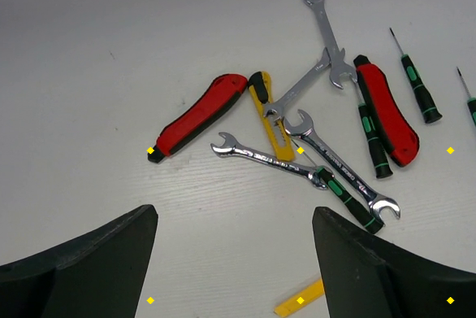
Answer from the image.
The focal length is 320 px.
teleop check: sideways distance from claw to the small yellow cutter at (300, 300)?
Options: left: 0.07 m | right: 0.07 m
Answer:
right: 0.07 m
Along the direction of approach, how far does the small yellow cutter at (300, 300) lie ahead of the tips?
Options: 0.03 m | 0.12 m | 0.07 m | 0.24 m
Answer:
0.03 m
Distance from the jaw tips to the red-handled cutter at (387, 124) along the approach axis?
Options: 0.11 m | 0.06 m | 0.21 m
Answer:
0.21 m
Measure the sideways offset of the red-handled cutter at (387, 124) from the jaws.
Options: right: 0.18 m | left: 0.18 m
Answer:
right: 0.18 m
